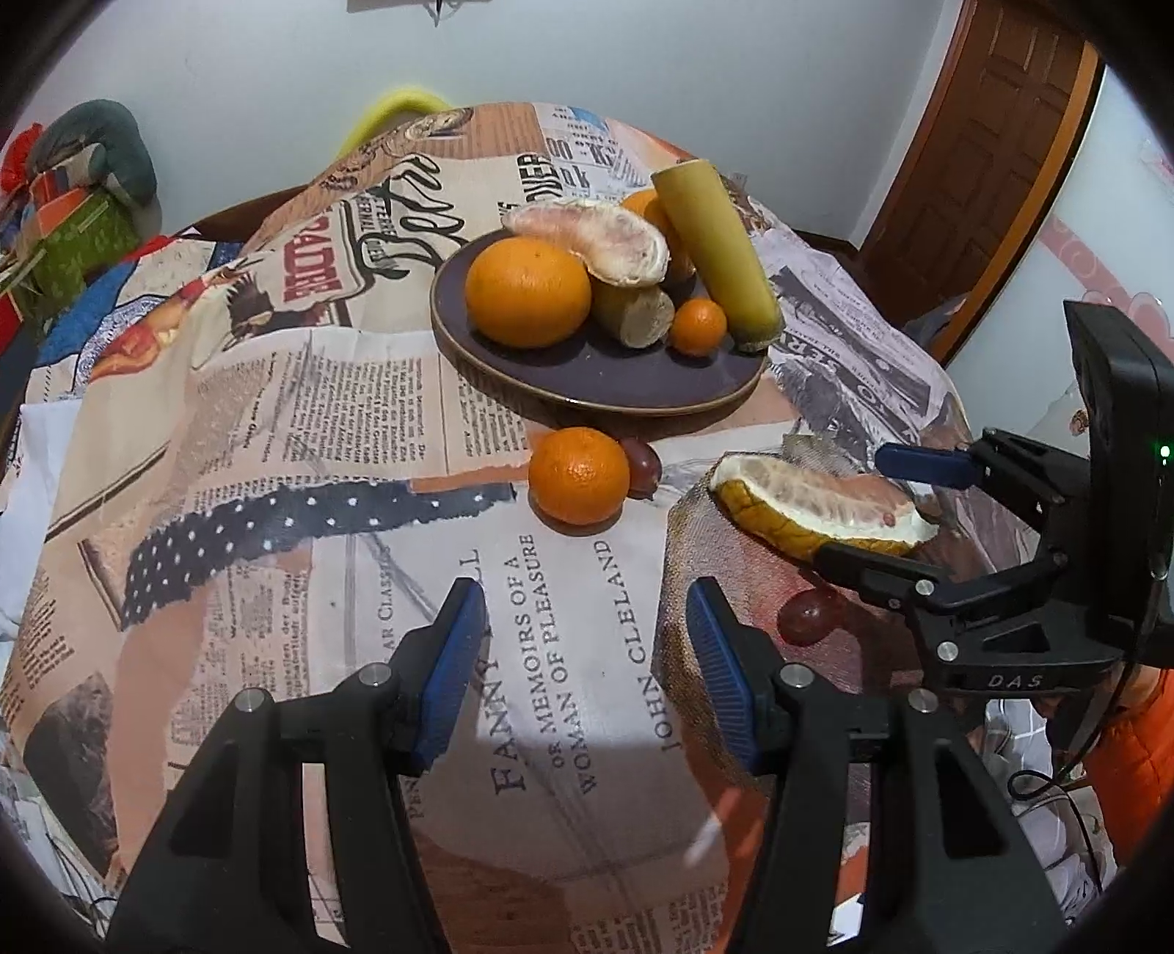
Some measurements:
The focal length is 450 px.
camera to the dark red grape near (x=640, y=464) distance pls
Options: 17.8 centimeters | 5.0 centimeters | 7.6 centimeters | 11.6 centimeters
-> 17.8 centimeters
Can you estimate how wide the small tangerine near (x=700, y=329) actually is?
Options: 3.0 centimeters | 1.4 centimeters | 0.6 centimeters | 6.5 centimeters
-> 3.0 centimeters
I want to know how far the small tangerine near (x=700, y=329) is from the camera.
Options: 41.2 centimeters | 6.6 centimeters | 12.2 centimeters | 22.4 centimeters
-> 22.4 centimeters
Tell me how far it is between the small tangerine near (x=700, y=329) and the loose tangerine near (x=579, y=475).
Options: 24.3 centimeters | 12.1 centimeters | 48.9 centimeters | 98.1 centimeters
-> 12.1 centimeters
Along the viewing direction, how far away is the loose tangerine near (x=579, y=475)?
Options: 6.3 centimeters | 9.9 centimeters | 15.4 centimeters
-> 15.4 centimeters
